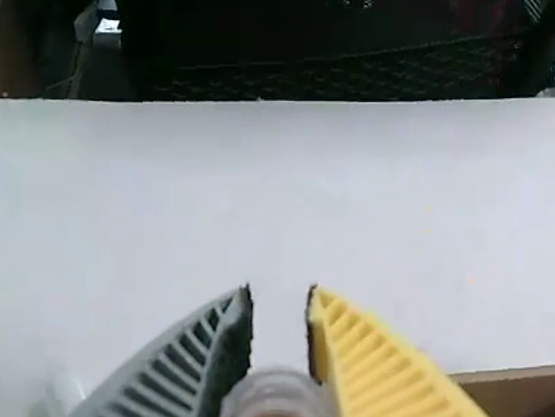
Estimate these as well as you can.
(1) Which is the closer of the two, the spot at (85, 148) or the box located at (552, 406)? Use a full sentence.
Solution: Of the two, the spot at (85, 148) and the box located at (552, 406), the one nearest the camera is the box located at (552, 406).
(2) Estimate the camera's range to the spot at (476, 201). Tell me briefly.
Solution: The spot at (476, 201) is at a depth of 348 mm.
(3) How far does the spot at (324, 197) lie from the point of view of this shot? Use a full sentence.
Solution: From where the picture was taken, the spot at (324, 197) is about 337 mm away.
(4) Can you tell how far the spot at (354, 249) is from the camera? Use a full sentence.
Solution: The camera sees the spot at (354, 249) at a depth of 320 mm.
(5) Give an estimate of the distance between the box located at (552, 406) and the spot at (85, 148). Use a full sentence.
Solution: Between the box located at (552, 406) and the spot at (85, 148), the distance is 263 mm.
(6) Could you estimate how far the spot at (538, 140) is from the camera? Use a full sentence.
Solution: The z-distance from the camera to the spot at (538, 140) is 381 mm.
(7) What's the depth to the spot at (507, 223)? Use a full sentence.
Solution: In this image, the depth of the spot at (507, 223) is roughly 340 mm.
